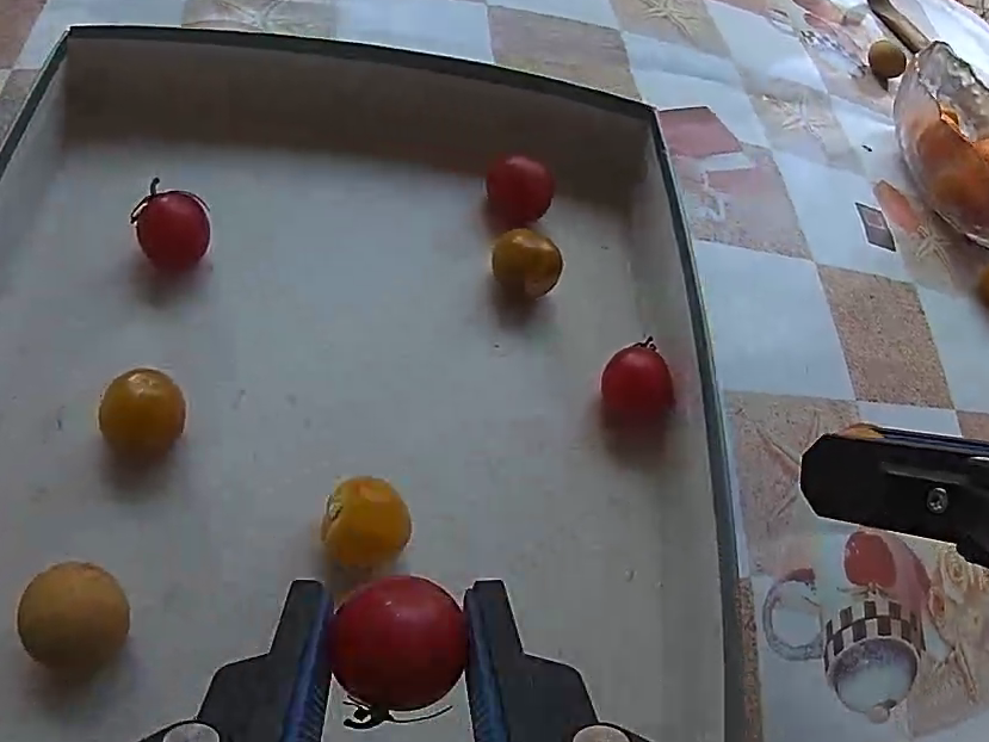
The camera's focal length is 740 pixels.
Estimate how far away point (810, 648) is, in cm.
19.9
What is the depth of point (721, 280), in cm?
25.3
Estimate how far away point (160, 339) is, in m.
0.204
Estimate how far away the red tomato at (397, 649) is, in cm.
11.6
